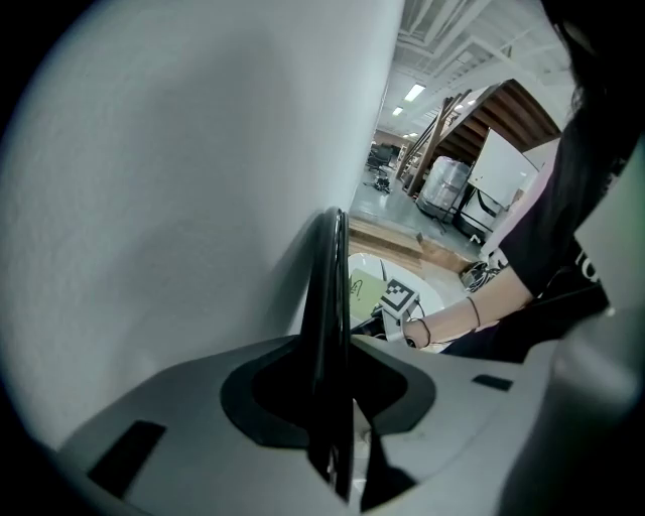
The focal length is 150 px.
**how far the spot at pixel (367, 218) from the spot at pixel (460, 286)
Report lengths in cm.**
162.7 cm

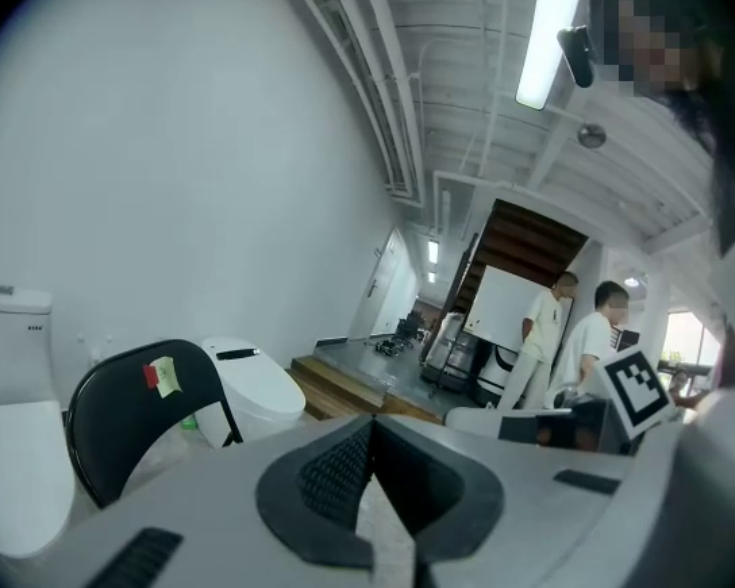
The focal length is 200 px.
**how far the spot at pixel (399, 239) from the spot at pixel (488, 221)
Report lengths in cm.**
177.3 cm

